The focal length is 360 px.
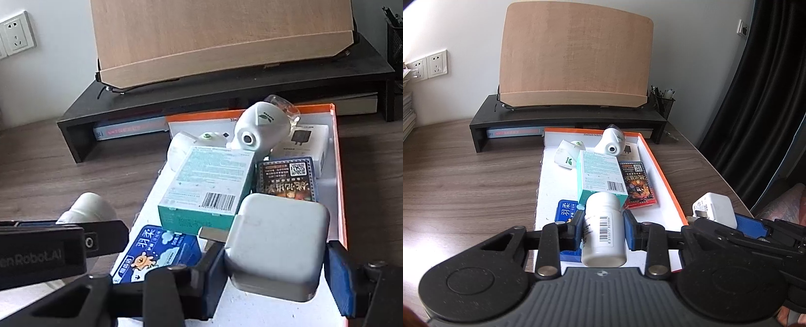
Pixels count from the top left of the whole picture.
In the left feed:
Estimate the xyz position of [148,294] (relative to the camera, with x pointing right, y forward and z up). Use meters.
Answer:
(-0.014, 0.084, -0.032)

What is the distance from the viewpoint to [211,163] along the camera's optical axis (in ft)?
1.14

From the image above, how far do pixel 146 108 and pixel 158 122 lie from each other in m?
0.07

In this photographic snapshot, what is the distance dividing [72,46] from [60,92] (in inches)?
4.30

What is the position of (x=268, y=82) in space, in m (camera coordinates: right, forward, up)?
(0.084, 0.450, 0.103)

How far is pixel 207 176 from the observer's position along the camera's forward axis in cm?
33.5

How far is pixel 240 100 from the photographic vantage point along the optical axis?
0.47 metres

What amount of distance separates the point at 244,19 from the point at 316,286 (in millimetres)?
435

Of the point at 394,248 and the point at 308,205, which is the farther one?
the point at 394,248

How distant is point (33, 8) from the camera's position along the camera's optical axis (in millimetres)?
639

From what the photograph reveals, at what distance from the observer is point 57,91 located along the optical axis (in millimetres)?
734

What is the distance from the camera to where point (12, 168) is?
24.03 inches

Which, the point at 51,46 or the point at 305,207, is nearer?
the point at 305,207

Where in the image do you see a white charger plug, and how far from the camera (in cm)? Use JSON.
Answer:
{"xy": [277, 246], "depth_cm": 12.7}

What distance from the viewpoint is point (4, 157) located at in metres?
0.66

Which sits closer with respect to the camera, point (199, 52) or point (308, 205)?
point (308, 205)

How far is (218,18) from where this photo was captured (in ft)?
1.59

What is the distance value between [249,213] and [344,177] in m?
0.28
